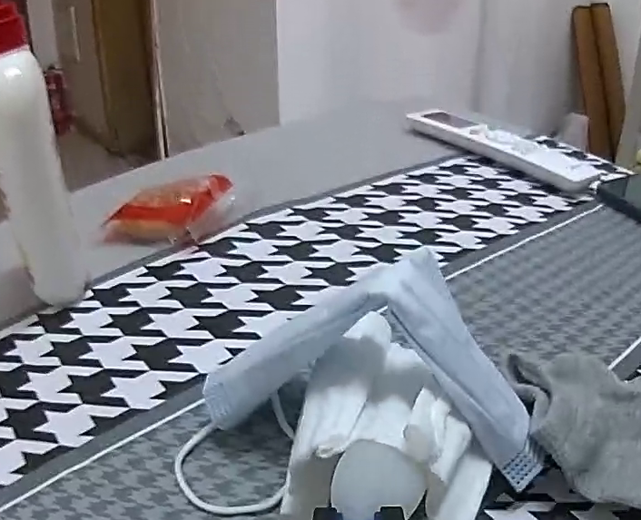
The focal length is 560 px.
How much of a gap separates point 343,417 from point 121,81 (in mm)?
2755

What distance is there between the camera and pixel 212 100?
1701 millimetres

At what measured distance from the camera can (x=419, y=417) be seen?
0.17 metres

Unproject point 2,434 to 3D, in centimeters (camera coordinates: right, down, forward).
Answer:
(-14.7, 7.2, 21.7)

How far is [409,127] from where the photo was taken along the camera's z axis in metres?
0.55

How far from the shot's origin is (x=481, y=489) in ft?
0.56

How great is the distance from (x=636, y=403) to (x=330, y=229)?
8.63 inches

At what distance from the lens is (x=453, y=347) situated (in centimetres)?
18.1

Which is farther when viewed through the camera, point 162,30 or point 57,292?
point 162,30

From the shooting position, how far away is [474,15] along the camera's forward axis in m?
1.66

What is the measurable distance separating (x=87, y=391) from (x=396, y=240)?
0.20 m

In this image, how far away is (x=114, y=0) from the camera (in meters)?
2.34

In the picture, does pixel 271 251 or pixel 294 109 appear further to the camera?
pixel 294 109

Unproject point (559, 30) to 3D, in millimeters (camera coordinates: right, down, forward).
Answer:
(911, -960, 1957)

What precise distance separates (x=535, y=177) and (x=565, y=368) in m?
0.28

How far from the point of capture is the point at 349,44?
1448 mm

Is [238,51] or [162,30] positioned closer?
[238,51]

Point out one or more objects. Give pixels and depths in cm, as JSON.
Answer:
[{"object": "houndstooth cloth", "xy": [62, 373], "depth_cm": 25.1}, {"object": "grey sock", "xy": [633, 418], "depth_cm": 18.7}, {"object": "light blue face mask", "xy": [444, 347], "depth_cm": 18.0}, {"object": "white pump bottle", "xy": [24, 158], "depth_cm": 25.6}, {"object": "red packet", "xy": [172, 207], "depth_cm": 35.1}]
